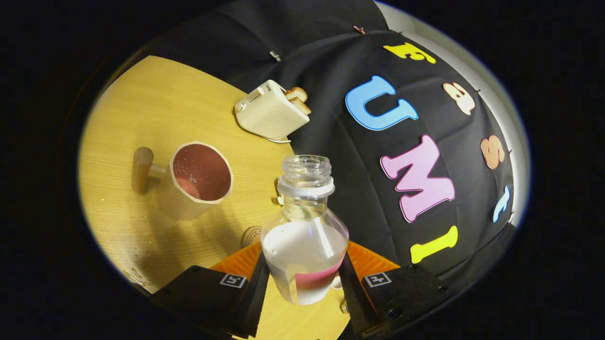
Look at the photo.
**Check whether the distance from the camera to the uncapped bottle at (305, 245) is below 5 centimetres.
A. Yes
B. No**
B.

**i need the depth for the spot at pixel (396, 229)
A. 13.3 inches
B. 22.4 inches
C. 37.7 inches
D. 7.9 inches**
B.

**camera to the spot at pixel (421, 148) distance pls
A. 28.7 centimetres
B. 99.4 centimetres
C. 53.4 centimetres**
C.

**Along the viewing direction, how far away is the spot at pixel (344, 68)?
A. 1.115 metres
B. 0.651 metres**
B.

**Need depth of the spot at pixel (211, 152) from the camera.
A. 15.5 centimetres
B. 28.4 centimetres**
A.

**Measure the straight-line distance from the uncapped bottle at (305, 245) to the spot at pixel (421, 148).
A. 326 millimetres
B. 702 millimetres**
B.

